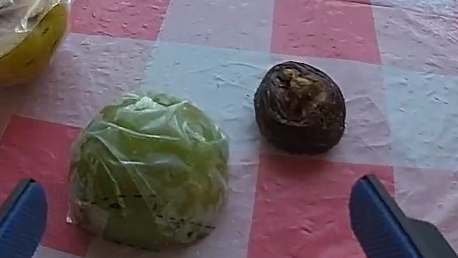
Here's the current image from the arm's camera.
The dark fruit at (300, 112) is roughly 36 millimetres across.
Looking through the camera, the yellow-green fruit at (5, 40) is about 165 millimetres away.
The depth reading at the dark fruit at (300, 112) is 155 millimetres.
